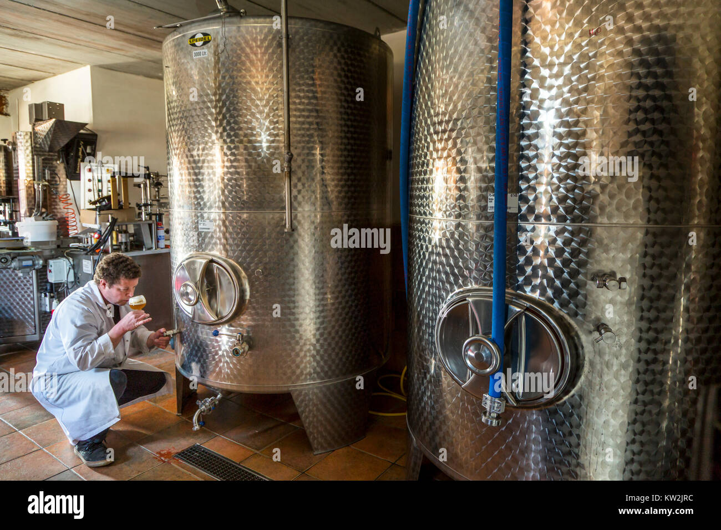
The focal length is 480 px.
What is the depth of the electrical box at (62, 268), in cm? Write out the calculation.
Edge pixels: (47, 270), (73, 270)
Physical size ≈ 28.8 cm
Size in the image = 73 − 47 = 26 px
Depth = focal length × physical size / size in the image = 480 × 28.8 / 26 = 531.7 cm
